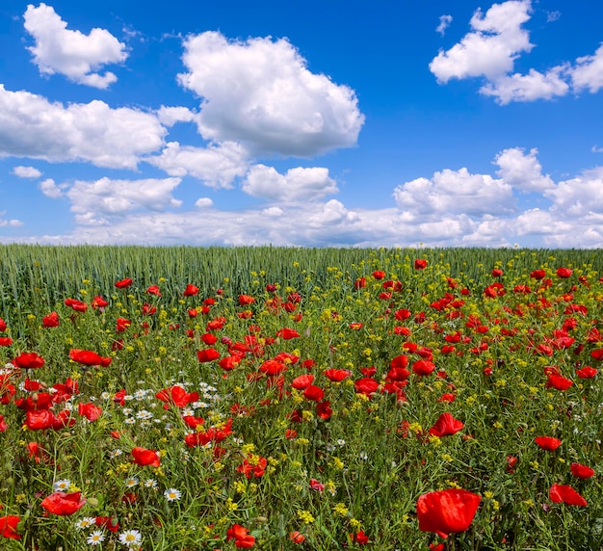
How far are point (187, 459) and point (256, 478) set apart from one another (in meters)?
0.45

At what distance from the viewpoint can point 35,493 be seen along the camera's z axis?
8.25ft

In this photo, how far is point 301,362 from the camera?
371 cm

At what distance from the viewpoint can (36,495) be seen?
2400mm

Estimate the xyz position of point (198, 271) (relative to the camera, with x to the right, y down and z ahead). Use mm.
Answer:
(-1745, -74, 8539)

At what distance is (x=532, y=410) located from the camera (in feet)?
10.3

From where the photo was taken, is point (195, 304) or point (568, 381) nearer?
point (568, 381)

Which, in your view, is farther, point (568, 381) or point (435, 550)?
point (568, 381)

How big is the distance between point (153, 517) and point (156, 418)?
2.26ft

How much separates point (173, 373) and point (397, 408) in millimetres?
2118

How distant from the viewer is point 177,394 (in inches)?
103

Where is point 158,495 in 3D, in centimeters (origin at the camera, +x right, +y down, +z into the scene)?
(-68, 104, 238)

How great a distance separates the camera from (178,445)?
2.48 metres

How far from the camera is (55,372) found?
4.95 m

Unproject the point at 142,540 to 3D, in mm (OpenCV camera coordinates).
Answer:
(-691, 1151, 2178)

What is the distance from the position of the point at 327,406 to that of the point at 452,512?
1.41m

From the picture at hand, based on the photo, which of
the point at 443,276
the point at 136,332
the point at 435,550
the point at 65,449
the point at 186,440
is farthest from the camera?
the point at 443,276

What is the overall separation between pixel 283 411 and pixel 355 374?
144 cm

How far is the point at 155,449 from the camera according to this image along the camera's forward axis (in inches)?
106

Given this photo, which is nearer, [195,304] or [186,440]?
[186,440]

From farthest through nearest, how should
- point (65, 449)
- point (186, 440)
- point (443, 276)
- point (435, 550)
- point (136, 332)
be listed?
1. point (443, 276)
2. point (136, 332)
3. point (65, 449)
4. point (186, 440)
5. point (435, 550)

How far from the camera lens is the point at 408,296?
7.30m

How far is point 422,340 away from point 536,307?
193 cm
